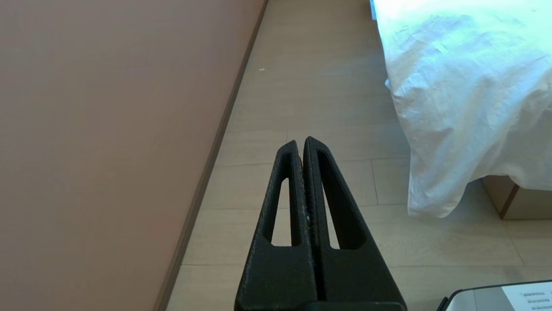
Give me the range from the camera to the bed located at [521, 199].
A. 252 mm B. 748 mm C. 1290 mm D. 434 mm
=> B
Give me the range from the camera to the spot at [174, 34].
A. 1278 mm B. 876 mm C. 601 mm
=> B
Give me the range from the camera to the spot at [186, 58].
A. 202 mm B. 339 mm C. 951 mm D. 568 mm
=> C
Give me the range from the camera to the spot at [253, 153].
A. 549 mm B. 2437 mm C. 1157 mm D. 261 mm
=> C
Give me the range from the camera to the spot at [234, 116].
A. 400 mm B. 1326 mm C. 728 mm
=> B
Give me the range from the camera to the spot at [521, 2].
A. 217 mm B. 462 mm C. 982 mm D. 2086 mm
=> B
